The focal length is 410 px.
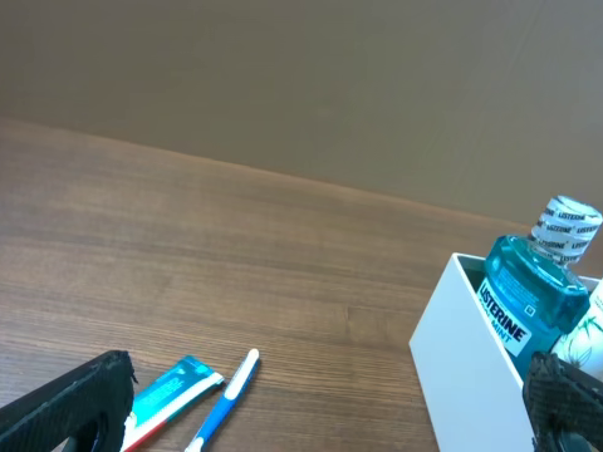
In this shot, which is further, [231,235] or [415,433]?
[231,235]

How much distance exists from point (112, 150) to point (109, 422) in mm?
541

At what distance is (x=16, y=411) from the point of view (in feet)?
0.224

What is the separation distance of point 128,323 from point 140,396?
8.0 cm

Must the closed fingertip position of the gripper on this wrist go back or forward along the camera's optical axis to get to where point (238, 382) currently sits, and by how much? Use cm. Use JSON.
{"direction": "forward", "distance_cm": 18.2}

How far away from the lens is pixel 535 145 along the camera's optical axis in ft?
1.887

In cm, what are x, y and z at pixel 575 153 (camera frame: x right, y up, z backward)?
(41.2, 10.9, -57.9)

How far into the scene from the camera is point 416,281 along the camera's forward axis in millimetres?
444

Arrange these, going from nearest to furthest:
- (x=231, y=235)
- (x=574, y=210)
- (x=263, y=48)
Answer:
(x=574, y=210) < (x=231, y=235) < (x=263, y=48)

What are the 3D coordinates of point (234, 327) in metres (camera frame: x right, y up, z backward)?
(-0.054, -0.082, -0.336)

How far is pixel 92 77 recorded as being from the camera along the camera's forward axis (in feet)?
1.817

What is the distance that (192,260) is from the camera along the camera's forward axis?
1.305 feet

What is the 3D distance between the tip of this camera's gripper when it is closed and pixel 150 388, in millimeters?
203

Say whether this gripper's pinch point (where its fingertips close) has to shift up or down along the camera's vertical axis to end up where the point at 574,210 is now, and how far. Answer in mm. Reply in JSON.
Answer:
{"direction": "up", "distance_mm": 43}

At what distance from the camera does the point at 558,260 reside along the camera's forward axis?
0.801ft

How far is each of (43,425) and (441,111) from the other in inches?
22.63

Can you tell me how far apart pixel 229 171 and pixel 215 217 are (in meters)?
0.130

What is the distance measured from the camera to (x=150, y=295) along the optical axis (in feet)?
1.139

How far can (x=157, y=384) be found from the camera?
0.861 feet

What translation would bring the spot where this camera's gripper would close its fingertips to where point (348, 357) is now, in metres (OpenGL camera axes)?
(0.033, -0.073, -0.236)

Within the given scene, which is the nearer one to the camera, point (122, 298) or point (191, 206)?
point (122, 298)

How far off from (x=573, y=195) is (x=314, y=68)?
450 mm

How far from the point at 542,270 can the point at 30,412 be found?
259mm

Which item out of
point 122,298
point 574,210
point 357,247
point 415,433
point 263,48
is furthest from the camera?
point 263,48

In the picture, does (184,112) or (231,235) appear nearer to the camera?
(231,235)

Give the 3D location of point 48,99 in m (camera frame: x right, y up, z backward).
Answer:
(-0.340, 0.170, -0.571)

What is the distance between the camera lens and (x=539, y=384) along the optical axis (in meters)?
0.085
